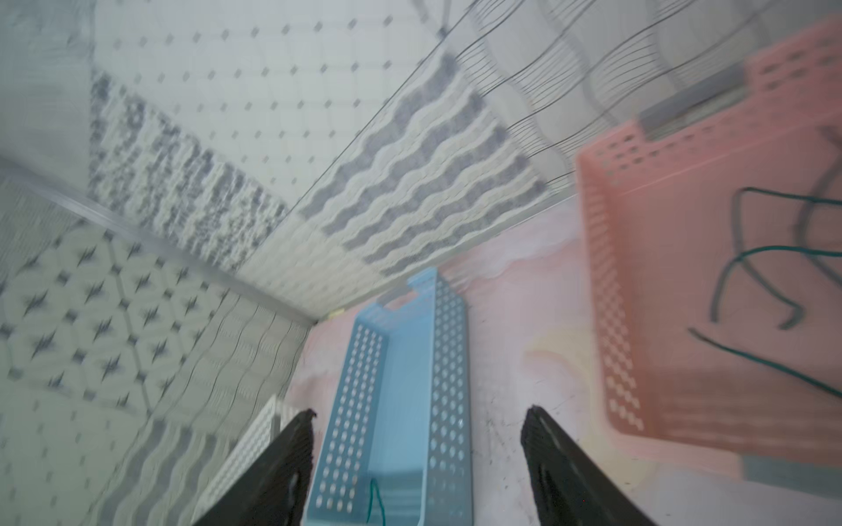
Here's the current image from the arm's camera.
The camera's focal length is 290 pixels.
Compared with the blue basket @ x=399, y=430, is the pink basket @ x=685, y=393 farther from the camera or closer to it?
closer

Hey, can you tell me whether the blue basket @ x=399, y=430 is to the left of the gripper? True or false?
True

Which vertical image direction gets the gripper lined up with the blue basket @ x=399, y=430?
down

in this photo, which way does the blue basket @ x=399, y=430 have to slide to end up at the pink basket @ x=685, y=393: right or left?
right

